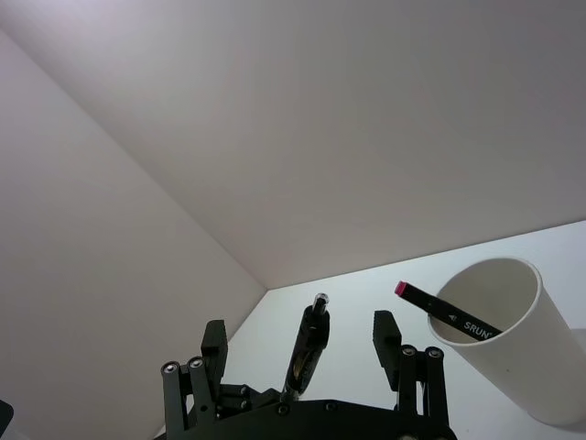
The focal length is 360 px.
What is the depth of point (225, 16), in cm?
49.0
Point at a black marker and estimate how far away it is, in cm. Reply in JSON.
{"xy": [442, 311], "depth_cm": 28.2}
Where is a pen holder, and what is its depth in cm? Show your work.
Location: (534, 361)
Edge pixels: (490, 381), (553, 304)
Span in the image = sqrt((553 - 490)^2 + (381 - 304)^2) = 99 px
Actual span ≈ 7.2 cm
Distance = focal length * actual span / span in the image = 360 * 7.2 / 99 = 26.2 cm
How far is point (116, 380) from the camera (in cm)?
76.1
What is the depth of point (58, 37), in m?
0.745
